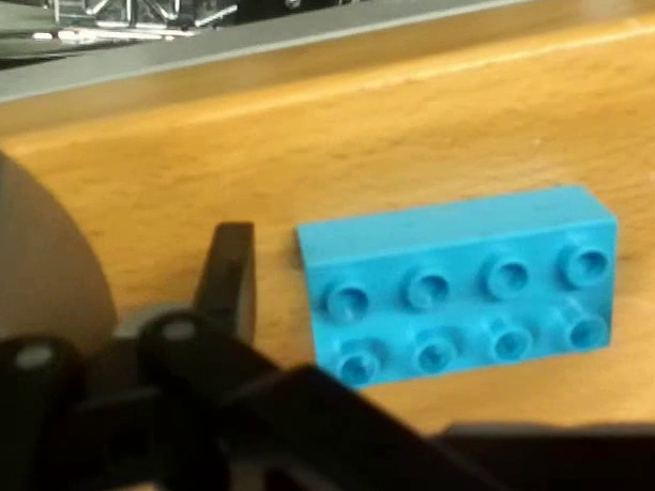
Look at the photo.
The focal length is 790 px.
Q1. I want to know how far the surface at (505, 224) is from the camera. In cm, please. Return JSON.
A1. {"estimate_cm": 16.1}

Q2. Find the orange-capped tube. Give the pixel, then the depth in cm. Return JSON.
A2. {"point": null, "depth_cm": null}

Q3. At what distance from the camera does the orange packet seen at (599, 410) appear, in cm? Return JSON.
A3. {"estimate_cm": null}

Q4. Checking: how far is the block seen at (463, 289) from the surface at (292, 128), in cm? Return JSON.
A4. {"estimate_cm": 4.8}

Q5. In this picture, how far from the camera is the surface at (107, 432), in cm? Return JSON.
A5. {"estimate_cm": 11.4}

